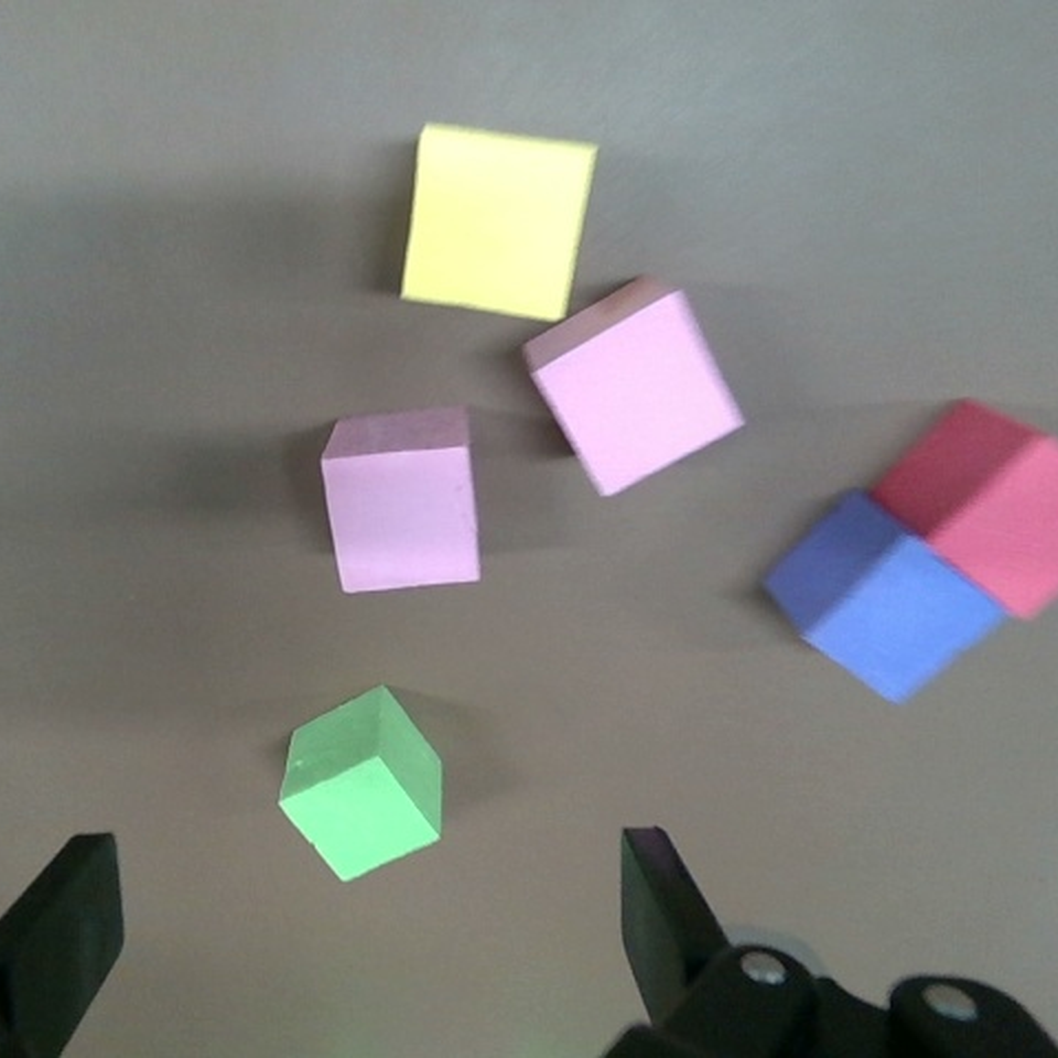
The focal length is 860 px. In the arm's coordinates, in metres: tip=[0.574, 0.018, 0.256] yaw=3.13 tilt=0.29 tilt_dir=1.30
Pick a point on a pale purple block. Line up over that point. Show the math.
Pale purple block: at (395, 472)
Going straight down, the gripper lands at: (434, 486)
Error right in the image ≈ -0.016 m
Error up in the image ≈ 0.006 m
Image right, in the arm's axes = (cos(yaw), sin(yaw)) = (cos(3.13), sin(3.13)) = (-1.000, 0.012)
Image up, in the arm's axes = (-sin(yaw), cos(yaw)) = (-0.012, -1.000)
Move = error right × image right + error up × image up = -0.016 × (-1.000, 0.012) + 0.006 × (-0.012, -1.000) = (0.016, -0.006) m
Goal = tip + move = (0.574, 0.018) + (0.016, -0.006) = (0.590, 0.012) m
Length of the move = √(0.016² + (-0.006)²) = 0.017 m
Lined up to begin with (within 0.02 m)? 0.017 < 0.02, so yes
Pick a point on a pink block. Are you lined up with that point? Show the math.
Pink block: at (627, 375)
Going straight down, the gripper lands at: (434, 486)
Error right in the image ≈ 0.074 m
Error up in the image ≈ 0.048 m
Image right, in the arm's axes = (cos(yaw), sin(yaw)) = (cos(3.13), sin(3.13)) = (-1.000, 0.012)
Image up, in the arm's axes = (-sin(yaw), cos(yaw)) = (-0.012, -1.000)
Move = error right × image right + error up × image up = 0.074 × (-1.000, 0.012) + 0.048 × (-0.012, -1.000) = (-0.075, -0.047) m
Goal = tip + move = (0.574, 0.018) + (-0.075, -0.047) = (0.499, -0.029) m
Length of the move = √((-0.075)² + (-0.047)²) = 0.089 m
Lined up (within 0.02 m)? 0.089 ≥ 0.02, so no
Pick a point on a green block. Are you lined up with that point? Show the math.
Green block: at (362, 792)
Going straight down, the gripper lands at: (434, 486)
Error right in the image ≈ -0.036 m
Error up in the image ≈ -0.158 m
Image right, in the arm's axes = (cos(yaw), sin(yaw)) = (cos(3.13), sin(3.13)) = (-1.000, 0.012)
Image up, in the arm's axes = (-sin(yaw), cos(yaw)) = (-0.012, -1.000)
Move = error right × image right + error up × image up = -0.036 × (-1.000, 0.012) + (-0.158) × (-0.012, -1.000) = (0.038, 0.158) m
Goal = tip + move = (0.574, 0.018) + (0.038, 0.158) = (0.612, 0.176) m
Length of the move = √(0.038² + 0.158²) = 0.163 m
Lined up (within 0.02 m)? 0.163 ≥ 0.02, so no
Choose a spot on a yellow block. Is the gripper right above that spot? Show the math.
Yellow block: at (499, 199)
Going straight down, the gripper lands at: (434, 486)
Error right in the image ≈ 0.025 m
Error up in the image ≈ 0.111 m
Image right, in the arm's axes = (cos(yaw), sin(yaw)) = (cos(3.13), sin(3.13)) = (-1.000, 0.012)
Image up, in the arm's axes = (-sin(yaw), cos(yaw)) = (-0.012, -1.000)
Move = error right × image right + error up × image up = 0.025 × (-1.000, 0.012) + 0.111 × (-0.012, -1.000) = (-0.026, -0.111) m
Goal = tip + move = (0.574, 0.018) + (-0.026, -0.111) = (0.548, -0.093) m
Length of the move = √((-0.026)² + (-0.111)²) = 0.114 m
Lined up (within 0.02 m)? 0.114 ≥ 0.02, so no
